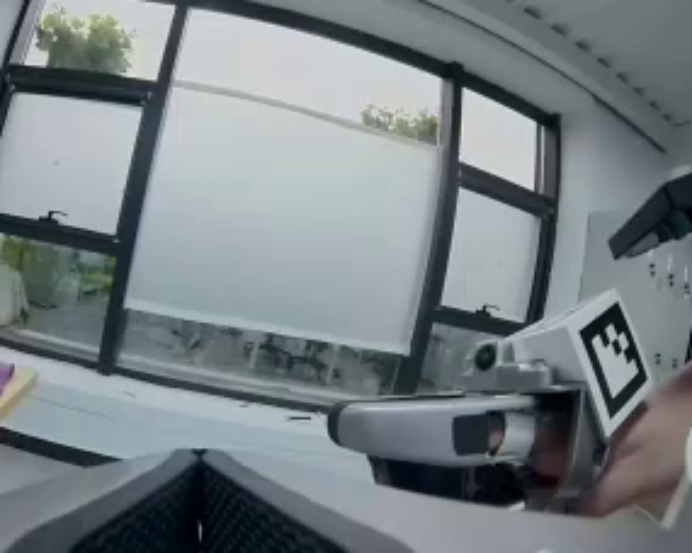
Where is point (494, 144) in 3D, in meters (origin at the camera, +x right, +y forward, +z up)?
(0.987, 2.425, 0.823)

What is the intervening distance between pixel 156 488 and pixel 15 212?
2.03 m

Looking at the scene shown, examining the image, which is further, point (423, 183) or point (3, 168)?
point (423, 183)

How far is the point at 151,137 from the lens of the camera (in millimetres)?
1555

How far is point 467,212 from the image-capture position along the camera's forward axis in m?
2.33

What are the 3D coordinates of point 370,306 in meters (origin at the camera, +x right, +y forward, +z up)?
(0.135, 2.113, -0.166)

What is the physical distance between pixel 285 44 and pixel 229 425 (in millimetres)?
2034

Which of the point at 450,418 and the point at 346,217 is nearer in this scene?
the point at 450,418

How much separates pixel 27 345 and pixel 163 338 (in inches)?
28.79

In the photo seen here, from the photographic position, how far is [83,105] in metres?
1.43

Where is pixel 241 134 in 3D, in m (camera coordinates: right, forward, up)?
(-0.499, 1.781, 0.743)

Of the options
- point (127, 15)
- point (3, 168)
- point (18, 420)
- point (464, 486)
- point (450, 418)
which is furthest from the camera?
point (127, 15)

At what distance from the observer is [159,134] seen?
1.57m

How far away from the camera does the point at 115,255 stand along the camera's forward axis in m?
1.51

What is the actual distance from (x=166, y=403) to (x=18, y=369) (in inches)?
40.57

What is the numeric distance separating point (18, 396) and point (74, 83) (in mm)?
1684

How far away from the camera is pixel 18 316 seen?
1393 millimetres

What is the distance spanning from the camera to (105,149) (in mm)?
1494

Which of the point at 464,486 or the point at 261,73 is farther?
the point at 261,73

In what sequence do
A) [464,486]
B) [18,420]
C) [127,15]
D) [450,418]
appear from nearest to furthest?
1. [450,418]
2. [464,486]
3. [18,420]
4. [127,15]

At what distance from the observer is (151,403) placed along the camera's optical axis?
1437 mm

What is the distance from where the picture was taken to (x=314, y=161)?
194.8 cm

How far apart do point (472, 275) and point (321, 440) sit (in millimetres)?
1315
